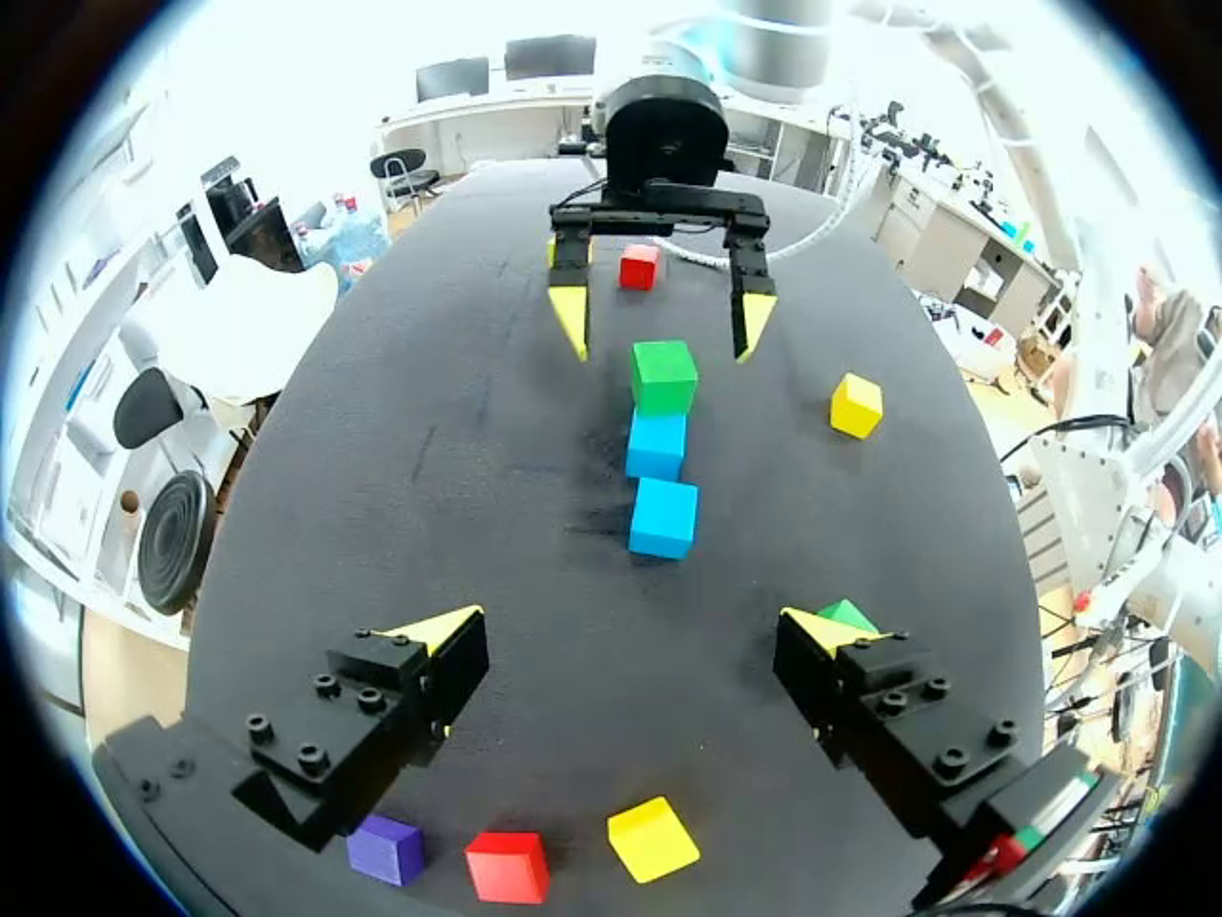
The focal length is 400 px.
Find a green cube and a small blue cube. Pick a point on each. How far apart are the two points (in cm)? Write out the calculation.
Green cube: pixel (663, 367), depth ≈ 20.5 cm
Small blue cube: pixel (663, 516), depth ≈ 19.3 cm
Offset across the image ≈ 7.6 cm
Depth offset = 20.5 − 19.3 = 1.2 cm
Distance = √(offset across the image² + depth offset²) = √(7.6² + 1.2²) = 7.7 cm
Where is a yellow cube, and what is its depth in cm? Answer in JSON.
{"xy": [860, 400], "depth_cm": 24.4}
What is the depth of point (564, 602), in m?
0.197
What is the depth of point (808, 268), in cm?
39.5
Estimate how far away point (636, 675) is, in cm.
18.0
